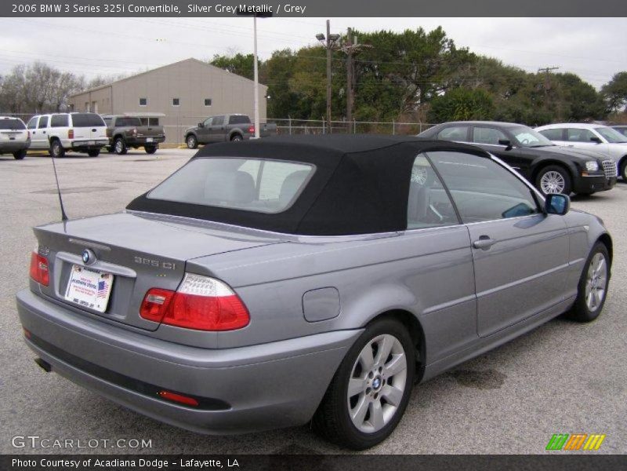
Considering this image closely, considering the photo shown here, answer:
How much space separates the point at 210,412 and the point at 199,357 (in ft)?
0.78

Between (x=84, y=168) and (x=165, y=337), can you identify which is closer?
(x=165, y=337)

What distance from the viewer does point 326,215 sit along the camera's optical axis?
124 inches

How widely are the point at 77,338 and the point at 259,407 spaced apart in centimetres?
96

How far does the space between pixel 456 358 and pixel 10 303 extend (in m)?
3.93

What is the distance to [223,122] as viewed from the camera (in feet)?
112

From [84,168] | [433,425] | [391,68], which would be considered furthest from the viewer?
[391,68]

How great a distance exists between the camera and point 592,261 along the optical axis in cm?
521

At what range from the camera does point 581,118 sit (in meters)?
73.0

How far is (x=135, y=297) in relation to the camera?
9.23 feet

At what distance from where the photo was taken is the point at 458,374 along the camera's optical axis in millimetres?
4172

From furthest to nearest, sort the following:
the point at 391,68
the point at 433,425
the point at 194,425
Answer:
the point at 391,68, the point at 433,425, the point at 194,425

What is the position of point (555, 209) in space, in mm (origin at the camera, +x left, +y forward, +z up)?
(-1734, 4531, 188)

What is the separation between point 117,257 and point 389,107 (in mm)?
67513

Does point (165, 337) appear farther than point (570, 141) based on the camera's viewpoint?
No

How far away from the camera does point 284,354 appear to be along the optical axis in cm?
268

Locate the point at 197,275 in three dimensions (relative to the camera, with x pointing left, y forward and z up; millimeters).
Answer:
(491, 2664, -170)

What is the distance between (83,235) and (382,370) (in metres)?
1.63

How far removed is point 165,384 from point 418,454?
4.34 ft

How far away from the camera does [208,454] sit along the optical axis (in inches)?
123

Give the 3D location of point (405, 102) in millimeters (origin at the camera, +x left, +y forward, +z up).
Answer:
(-10112, 69375, 14587)

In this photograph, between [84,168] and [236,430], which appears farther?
[84,168]

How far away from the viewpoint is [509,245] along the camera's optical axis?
4.03 m
